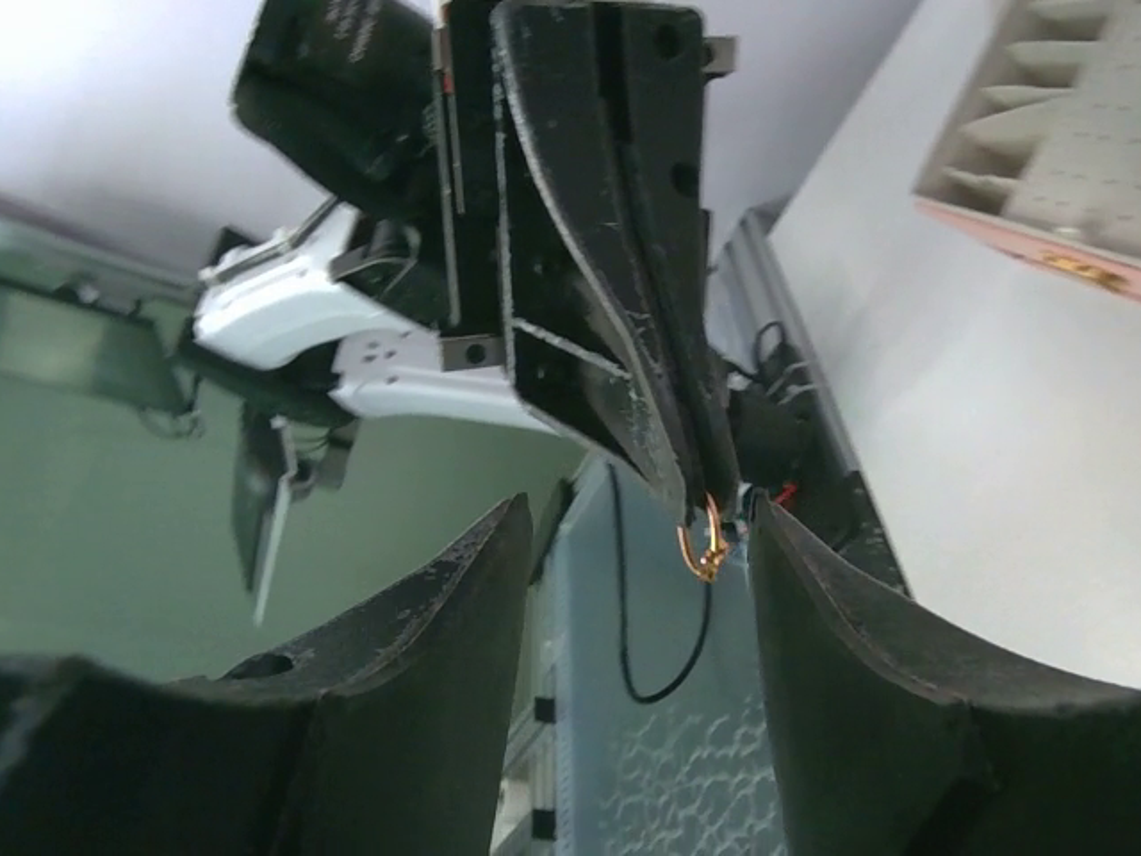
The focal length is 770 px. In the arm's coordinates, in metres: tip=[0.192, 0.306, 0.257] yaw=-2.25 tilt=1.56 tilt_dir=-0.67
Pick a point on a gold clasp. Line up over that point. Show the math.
Gold clasp: at (705, 566)
Going straight down, the gripper lands at: (709, 533)
Gap right in the picture ≈ -0.007 m
Gap up in the picture ≈ -0.003 m
Picture right, in the arm's axes = (cos(yaw), sin(yaw)) = (cos(-2.25), sin(-2.25)) = (-0.628, -0.778)
Picture up, in the arm's axes = (-sin(yaw), cos(yaw)) = (0.778, -0.628)
Move = gap right × picture right + gap up × picture up = -0.007 × (-0.628, -0.778) + (-0.003) × (0.778, -0.628) = (0.002, 0.007) m
New position = tip + move = (0.192, 0.306) + (0.002, 0.007) = (0.194, 0.313) m
Distance to move = √(0.002² + 0.007²) = 0.007 m
Lined up to begin with (within 0.02 m)? 0.007 < 0.02, so yes
